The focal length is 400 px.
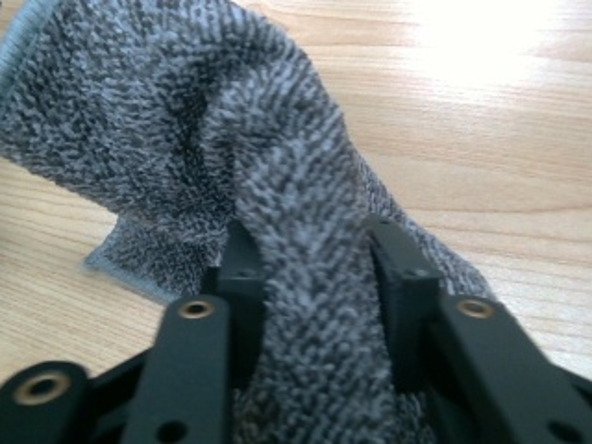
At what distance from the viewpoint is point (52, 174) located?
82mm

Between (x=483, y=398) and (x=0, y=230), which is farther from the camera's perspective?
(x=0, y=230)

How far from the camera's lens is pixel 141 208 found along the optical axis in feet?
0.298

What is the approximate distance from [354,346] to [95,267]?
106mm

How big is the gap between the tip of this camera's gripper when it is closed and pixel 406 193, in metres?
0.045

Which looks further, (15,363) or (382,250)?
(15,363)

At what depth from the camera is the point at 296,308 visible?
73 millimetres

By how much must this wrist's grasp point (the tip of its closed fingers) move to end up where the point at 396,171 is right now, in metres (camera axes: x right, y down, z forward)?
(0.031, -0.026, 0.028)

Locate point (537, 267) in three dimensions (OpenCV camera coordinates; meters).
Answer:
(0.070, 0.013, 0.120)

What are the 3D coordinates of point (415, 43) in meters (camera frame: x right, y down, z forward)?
(0.048, -0.073, 0.166)

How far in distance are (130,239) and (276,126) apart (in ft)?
0.232

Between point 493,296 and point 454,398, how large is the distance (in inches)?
2.35

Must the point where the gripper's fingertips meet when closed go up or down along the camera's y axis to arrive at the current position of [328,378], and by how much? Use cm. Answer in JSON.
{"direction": "down", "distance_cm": 1.8}

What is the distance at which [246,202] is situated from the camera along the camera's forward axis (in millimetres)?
83

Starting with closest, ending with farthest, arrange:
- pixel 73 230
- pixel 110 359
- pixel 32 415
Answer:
pixel 32 415
pixel 110 359
pixel 73 230

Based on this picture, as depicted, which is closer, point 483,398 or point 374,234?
point 483,398

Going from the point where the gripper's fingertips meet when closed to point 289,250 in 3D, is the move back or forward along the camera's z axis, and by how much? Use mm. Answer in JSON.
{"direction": "back", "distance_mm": 36}

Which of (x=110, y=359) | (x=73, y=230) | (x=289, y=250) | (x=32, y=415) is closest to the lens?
(x=32, y=415)

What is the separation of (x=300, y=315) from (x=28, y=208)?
0.141 m

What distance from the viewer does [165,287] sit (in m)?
0.116

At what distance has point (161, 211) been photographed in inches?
3.63

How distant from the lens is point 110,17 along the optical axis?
75 mm

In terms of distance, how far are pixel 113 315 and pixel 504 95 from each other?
6.21 inches

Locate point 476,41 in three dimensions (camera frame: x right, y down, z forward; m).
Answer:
(0.071, -0.071, 0.161)

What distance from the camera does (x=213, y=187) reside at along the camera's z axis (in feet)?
0.301

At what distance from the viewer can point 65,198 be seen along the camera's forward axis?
6.19 inches

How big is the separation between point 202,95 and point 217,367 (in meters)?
0.054
